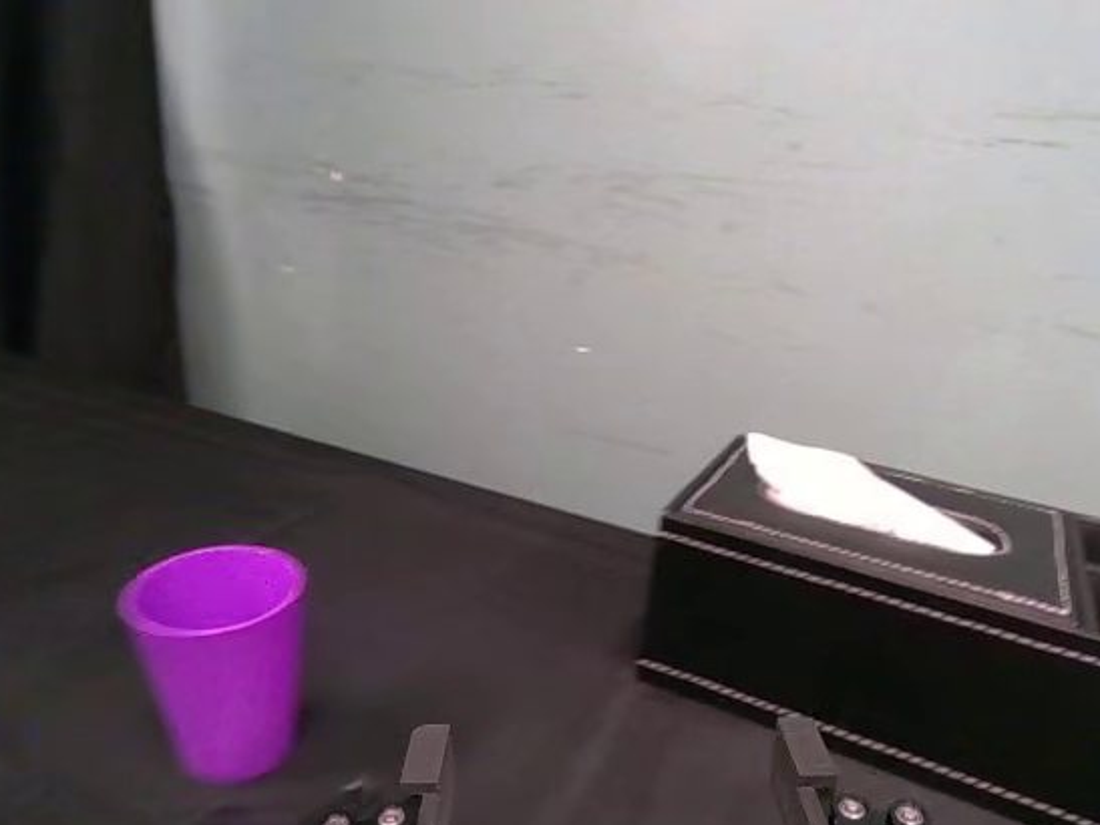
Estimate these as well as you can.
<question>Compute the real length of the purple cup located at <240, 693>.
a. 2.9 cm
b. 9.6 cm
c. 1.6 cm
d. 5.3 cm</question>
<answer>b</answer>
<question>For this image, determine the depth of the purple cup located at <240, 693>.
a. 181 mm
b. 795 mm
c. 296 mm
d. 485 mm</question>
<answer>c</answer>
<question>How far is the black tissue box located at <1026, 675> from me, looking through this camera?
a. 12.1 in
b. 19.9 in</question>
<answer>a</answer>
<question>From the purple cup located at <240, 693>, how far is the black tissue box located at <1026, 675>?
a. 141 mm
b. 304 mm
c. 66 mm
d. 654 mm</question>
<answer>b</answer>
